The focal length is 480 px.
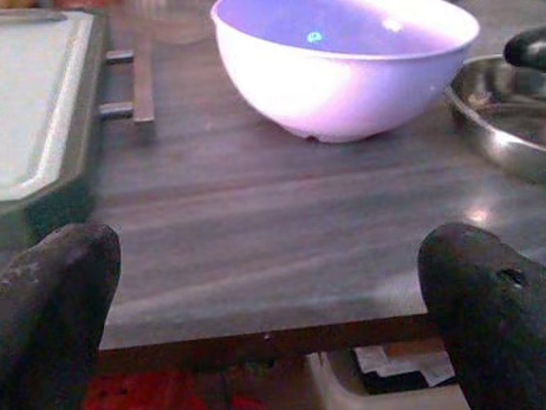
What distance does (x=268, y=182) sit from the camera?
9.47 inches

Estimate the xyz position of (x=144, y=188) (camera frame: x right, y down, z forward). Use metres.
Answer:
(-0.063, -0.008, 0.230)

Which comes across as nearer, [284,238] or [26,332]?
[26,332]

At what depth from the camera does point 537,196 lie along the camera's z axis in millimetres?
245

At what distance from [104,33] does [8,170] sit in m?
0.20

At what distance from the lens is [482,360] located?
0.254ft

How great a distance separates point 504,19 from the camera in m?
0.52

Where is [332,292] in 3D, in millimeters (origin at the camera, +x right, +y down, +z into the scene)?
(23, 34, 186)

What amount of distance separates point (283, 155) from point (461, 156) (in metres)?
0.10

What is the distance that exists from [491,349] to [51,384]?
66 mm

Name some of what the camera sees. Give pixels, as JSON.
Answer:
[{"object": "lilac bowl", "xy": [343, 53]}]

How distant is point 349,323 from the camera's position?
0.18m

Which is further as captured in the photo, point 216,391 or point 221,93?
point 216,391

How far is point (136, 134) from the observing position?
0.891 ft

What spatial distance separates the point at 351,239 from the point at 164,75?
20.8 centimetres

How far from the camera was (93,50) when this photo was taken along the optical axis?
1.064 ft

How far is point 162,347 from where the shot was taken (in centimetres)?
17.3

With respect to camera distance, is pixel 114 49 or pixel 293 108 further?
pixel 114 49
